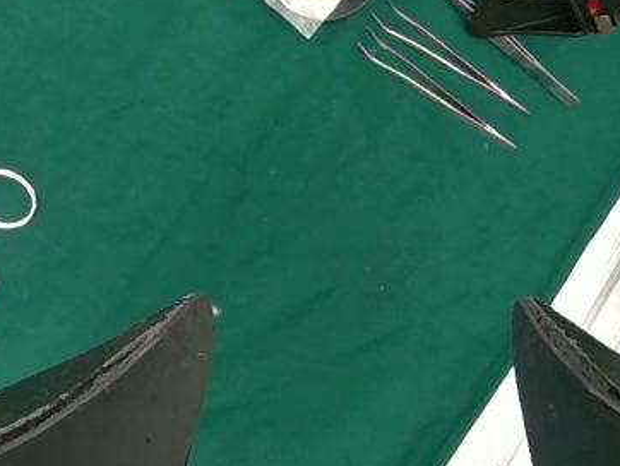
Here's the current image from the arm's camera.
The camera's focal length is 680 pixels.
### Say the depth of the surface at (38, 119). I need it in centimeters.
35 centimeters

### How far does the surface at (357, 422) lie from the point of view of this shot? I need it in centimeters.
40 centimeters

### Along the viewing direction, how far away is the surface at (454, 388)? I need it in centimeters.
41 centimeters

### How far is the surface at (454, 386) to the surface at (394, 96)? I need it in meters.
0.18 meters

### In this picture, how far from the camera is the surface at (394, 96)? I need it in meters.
0.39 meters

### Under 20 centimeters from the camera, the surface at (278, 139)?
Nope

